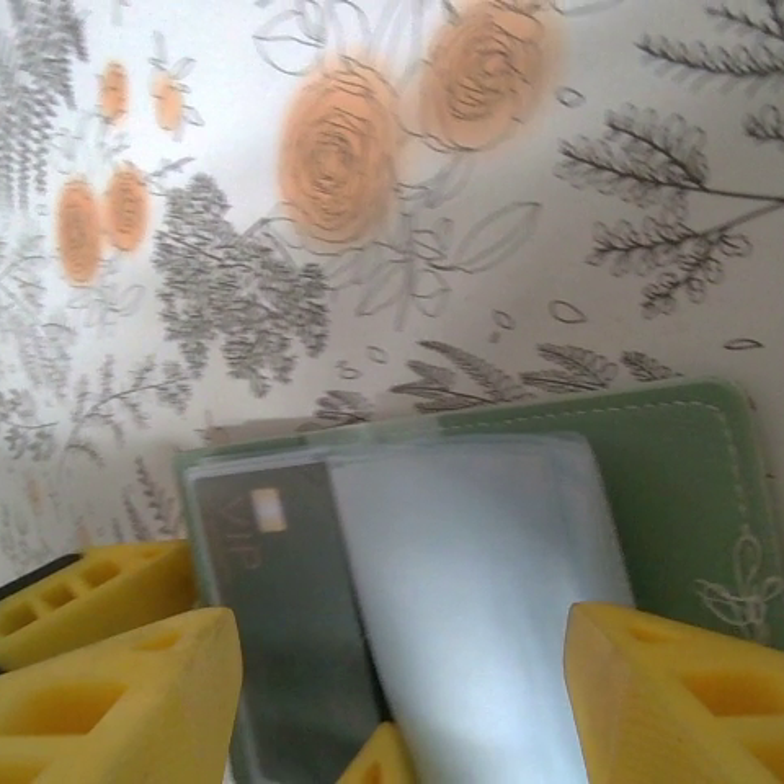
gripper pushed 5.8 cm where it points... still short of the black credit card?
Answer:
no
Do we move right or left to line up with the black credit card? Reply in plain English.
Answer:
Should be left.
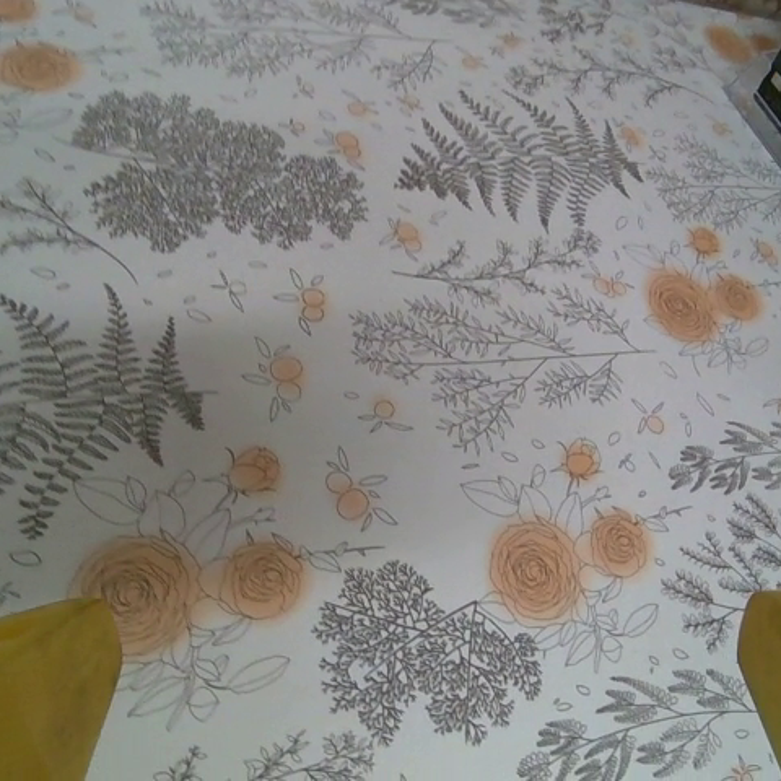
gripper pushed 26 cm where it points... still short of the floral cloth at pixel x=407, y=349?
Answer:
no
